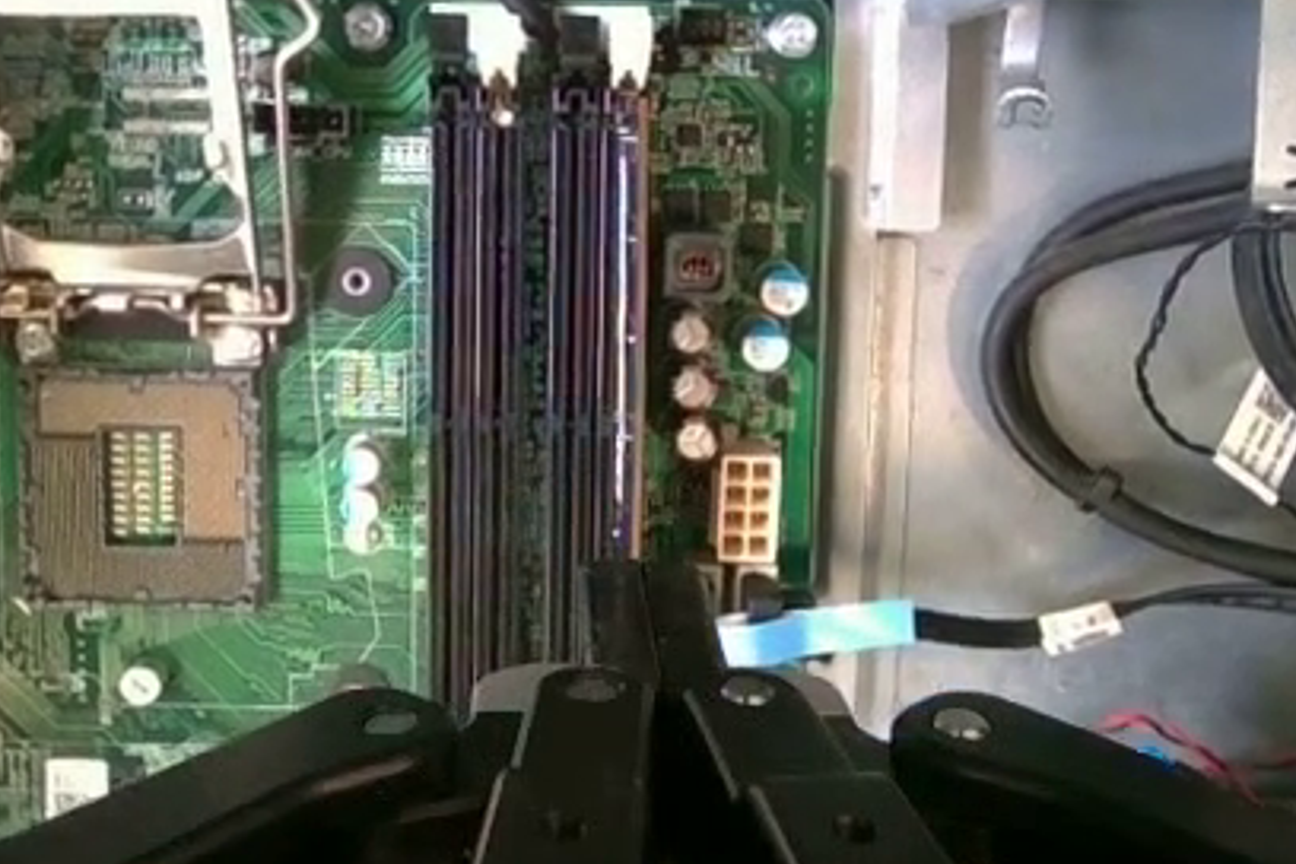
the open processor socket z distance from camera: 22.1 centimeters
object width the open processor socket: 4.0 centimeters
